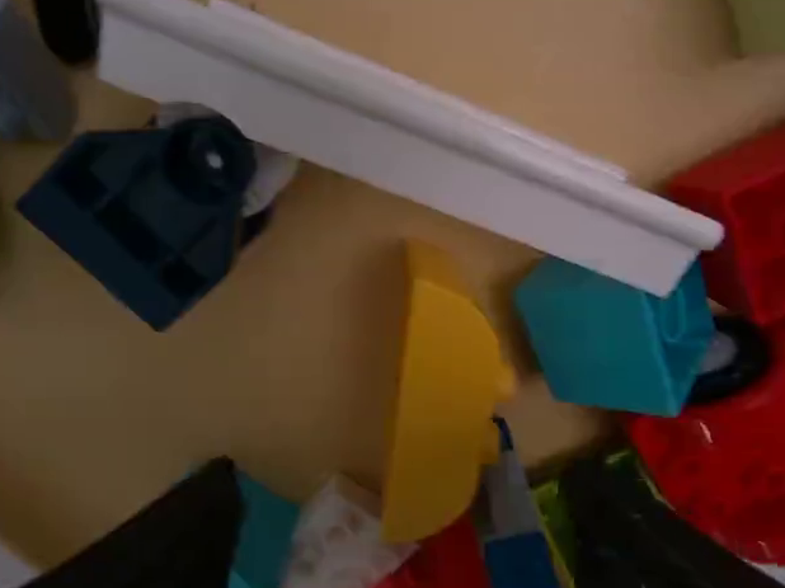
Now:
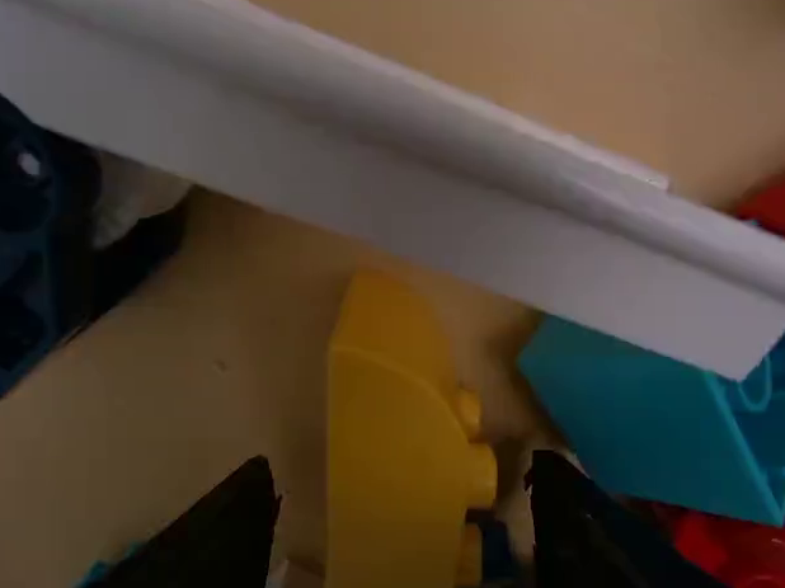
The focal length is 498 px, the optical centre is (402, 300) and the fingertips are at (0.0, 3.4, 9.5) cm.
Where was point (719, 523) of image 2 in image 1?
[661, 423]
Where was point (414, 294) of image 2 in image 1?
[441, 253]
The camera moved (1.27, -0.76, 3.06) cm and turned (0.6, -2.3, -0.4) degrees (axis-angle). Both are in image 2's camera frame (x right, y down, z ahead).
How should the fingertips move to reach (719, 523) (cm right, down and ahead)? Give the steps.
In image 1: (661, 423)
Lens distortion: small
With the camera's turn undone = (661, 423) rotated by (-0.6, 2.3, 0.4) degrees = (687, 433)
Parallax in y = 433 - 523 = -90 px
Pixels from centre = 433 - 300 = 133 px
Depth = (focal length * move down - pixels from centre * move ahead) / parallax = (498 * (-0.76) - 133 * 3.06) / (-90) = (-378.48 - 406.98) / (-90) = -785.46 / (-90) = 8.7 cm
Right of the camera = (x - centre x) * depth / focal length = (719 - 402) * 8.7 / 498 = 5.5 cm
Down from the camera = (y - centre y) * depth / focal length = (523 - 300) * 8.7 / 498 = 3.9 cm
From the fingertips = (right, down, depth) - fingertips = (5.5, 3.9, 8.7) - (0.0, 3.4, 9.5) = (5.5, 0.5, -0.8) cm
Is that point where the fingertips would close? no
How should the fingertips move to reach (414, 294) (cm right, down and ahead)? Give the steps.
In image 1: (441, 253)
Lens distortion: small
With the camera's turn undone = (441, 253) rotated by (-0.6, 2.3, 0.4) degrees = (461, 258)
Parallax in x = 461 - 414 = 47 px
Pixels from centre = 461 - 402 = 59 px
Depth = (focal length * move right - pixels from centre * move ahead) / parallax = (498 * 1.27 - 59 * 3.06) / 47 = (632.46 - 180.54) / 47 = 451.92 / 47 = 9.6 cm
Right of the camera = (x - centre x) * depth / focal length = (414 - 402) * 9.6 / 498 = 0.2 cm
Down from the camera = (y - centre y) * depth / focal length = (294 - 300) * 9.6 / 498 = -0.1 cm
From the fingertips = (right, down, depth) - fingertips = (0.2, -0.1, 9.6) - (0.0, 3.4, 9.5) = (0.2, -3.5, 0.1) cm
Is that point where the fingertips would close? no
